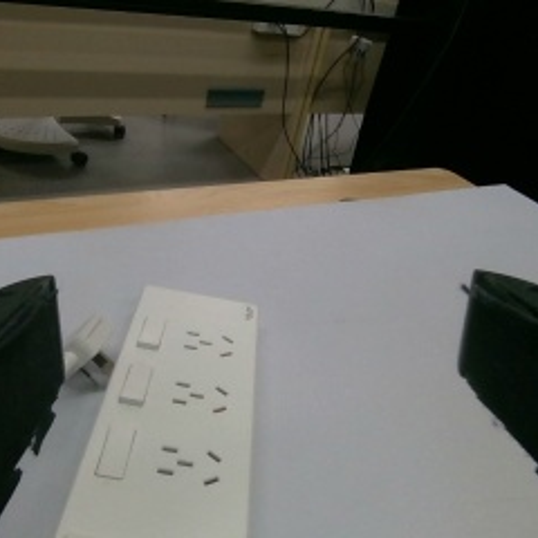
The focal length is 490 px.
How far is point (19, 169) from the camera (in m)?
1.769
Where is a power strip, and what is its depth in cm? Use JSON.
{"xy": [162, 478], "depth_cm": 23.9}
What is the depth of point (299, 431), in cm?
30.3
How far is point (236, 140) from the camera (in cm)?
215.9
